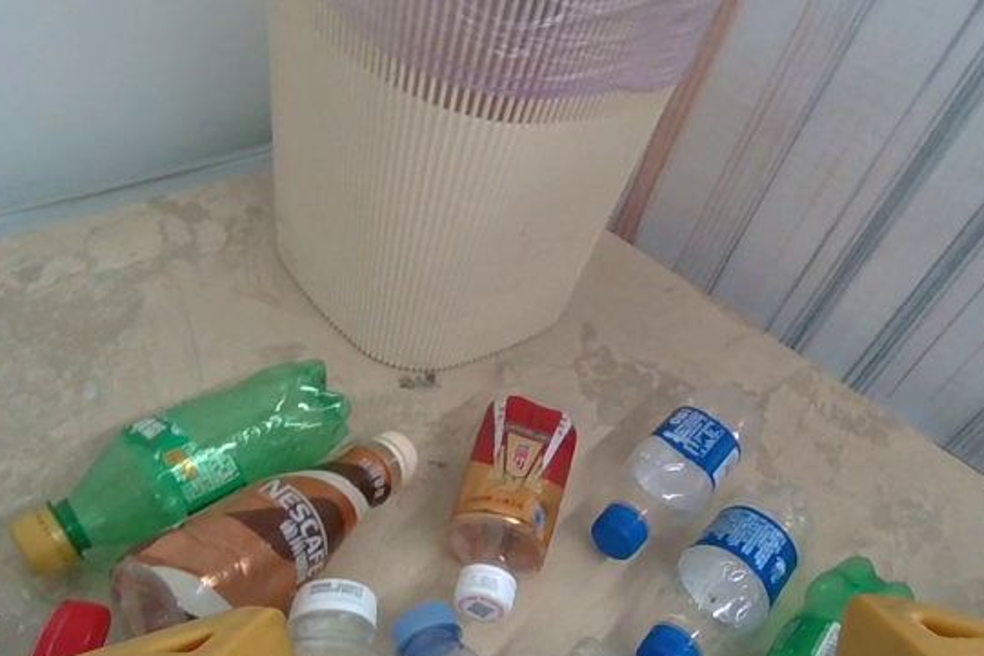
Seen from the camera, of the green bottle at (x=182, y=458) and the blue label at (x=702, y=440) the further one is the blue label.
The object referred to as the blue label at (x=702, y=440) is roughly 5.1 centimeters long.
